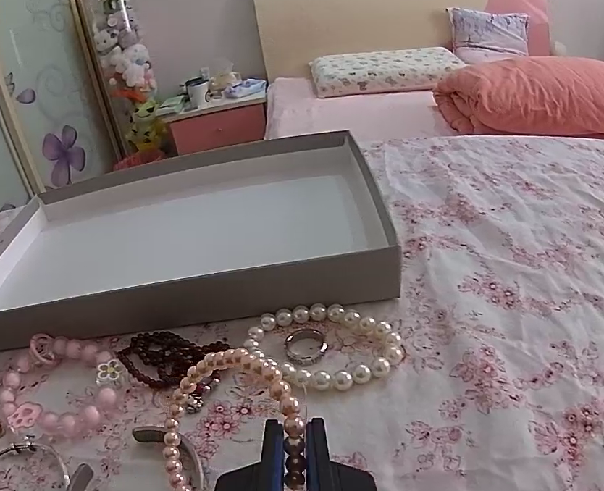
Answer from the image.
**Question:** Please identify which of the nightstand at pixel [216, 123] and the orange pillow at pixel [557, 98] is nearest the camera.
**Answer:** the orange pillow

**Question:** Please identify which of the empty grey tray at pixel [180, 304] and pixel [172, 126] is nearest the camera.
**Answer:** the empty grey tray at pixel [180, 304]

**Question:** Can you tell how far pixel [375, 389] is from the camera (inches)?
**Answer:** 7.8 inches

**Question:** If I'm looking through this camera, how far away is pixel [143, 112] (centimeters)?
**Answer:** 204.4 centimeters

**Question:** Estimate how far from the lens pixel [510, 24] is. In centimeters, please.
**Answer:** 186.4 centimeters

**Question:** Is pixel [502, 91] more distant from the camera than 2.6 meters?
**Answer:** nope

